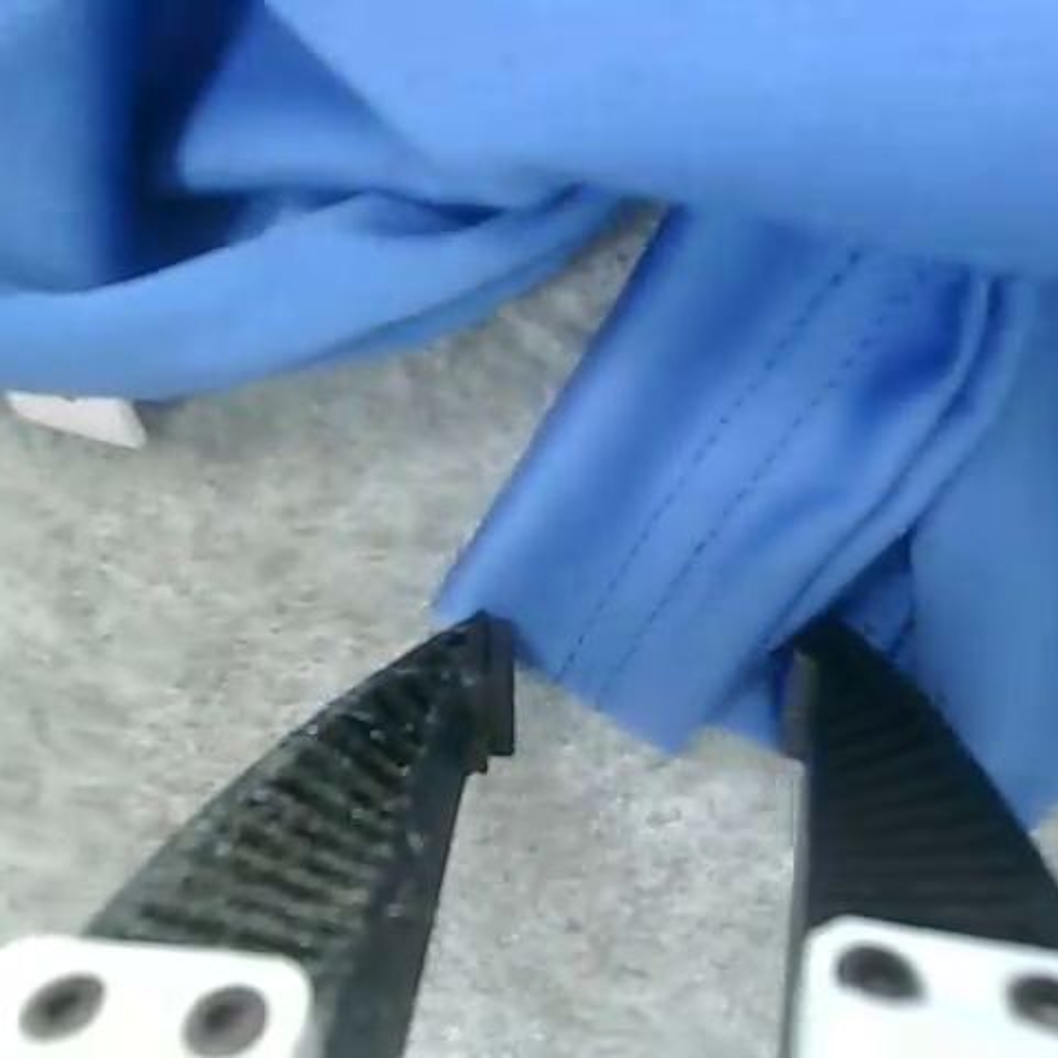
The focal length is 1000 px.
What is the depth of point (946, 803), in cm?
9.4
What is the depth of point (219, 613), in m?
0.127
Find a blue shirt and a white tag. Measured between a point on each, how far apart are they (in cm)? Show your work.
Blue shirt: at (757, 552), depth ~ 11.4 cm
White tag: at (78, 413), depth ~ 11.8 cm
Gap in the image plane ~ 8.1 cm
Depth gap = 11.8 - 11.4 = 0.4 cm
Total distance = sqrt(gap in the image plane**2 + depth gap**2) = sqrt(8.1**2 + 0.4**2) = 8.1 cm
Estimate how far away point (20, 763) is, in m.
0.136
